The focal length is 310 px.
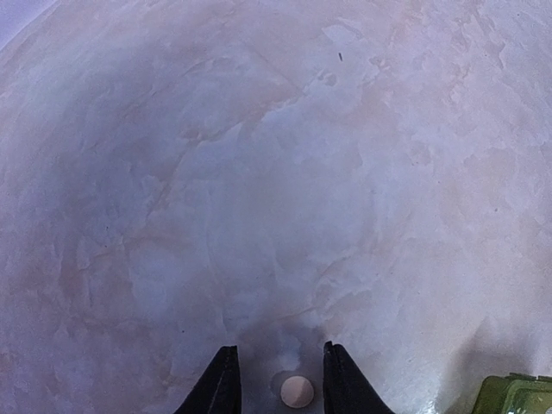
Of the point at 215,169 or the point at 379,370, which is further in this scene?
the point at 215,169

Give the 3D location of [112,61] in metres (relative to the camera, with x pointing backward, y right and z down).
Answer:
(-0.135, -0.089, -0.079)

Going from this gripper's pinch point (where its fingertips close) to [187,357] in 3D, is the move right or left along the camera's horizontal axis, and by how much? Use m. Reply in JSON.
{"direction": "left", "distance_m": 0.034}

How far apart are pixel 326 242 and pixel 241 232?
31 millimetres

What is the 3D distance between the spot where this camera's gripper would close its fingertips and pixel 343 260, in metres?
0.041

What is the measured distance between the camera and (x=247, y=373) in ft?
0.316

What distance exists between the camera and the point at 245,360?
0.098m

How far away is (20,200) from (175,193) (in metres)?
0.091

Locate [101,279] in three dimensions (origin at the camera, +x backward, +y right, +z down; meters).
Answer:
(-0.106, -0.070, 0.029)

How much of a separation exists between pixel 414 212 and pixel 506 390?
7.7 centimetres

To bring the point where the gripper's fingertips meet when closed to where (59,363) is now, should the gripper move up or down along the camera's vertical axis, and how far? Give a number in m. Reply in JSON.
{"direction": "down", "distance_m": 0.017}

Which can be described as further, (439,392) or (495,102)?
(495,102)

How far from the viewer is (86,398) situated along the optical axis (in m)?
0.093

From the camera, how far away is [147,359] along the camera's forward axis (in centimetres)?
9.8

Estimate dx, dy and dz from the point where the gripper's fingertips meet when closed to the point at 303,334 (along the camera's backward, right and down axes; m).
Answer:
(-0.005, 0.008, -0.007)

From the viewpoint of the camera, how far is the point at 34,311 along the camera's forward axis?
0.336 ft

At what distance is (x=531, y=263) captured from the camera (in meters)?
0.101

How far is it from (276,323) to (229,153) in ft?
0.216

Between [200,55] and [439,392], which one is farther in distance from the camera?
[200,55]

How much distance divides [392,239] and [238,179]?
0.202 feet

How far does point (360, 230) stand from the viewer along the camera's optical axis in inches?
4.25

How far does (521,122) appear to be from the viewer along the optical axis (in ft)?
0.389

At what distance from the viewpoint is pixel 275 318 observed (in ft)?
0.332

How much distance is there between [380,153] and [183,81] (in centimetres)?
9.3

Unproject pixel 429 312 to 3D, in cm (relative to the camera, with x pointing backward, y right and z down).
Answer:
(-9.9, 5.6, 3.9)
